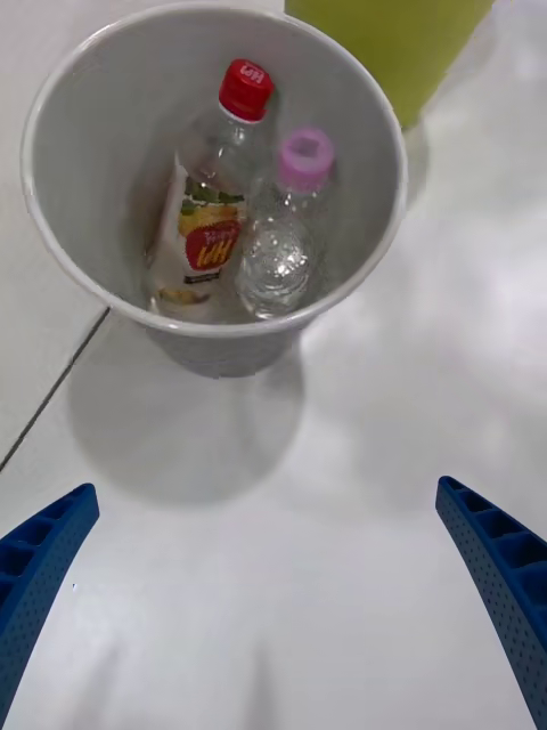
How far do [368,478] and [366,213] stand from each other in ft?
0.842

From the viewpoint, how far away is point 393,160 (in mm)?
256

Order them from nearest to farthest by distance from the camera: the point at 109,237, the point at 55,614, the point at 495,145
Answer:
the point at 109,237 → the point at 55,614 → the point at 495,145

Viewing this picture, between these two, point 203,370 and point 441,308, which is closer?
point 203,370

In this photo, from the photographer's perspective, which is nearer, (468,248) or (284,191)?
(284,191)

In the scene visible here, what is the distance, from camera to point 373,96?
263 mm

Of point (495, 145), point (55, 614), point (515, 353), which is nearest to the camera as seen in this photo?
point (55, 614)

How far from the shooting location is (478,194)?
1.696ft

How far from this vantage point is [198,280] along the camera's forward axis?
0.400m

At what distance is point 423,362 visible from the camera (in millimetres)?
466

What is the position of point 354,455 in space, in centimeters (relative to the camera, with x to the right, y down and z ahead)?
(8.1, 8.6, 43.8)

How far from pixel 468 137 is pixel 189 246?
1.285 ft

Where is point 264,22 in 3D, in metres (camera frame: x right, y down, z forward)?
(-0.004, -0.210, 0.269)

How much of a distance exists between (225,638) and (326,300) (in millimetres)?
327

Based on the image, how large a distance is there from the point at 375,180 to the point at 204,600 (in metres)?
0.367

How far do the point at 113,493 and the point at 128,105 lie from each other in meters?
0.317

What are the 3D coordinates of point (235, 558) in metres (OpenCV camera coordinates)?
(-0.033, 0.175, 0.408)

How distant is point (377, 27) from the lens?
350 millimetres

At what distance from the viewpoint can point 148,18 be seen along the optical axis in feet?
0.847

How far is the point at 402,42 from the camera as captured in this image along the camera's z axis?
364mm

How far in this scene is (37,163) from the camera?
23.5 cm

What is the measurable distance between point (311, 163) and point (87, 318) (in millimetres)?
286

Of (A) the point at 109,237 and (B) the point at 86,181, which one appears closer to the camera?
(B) the point at 86,181
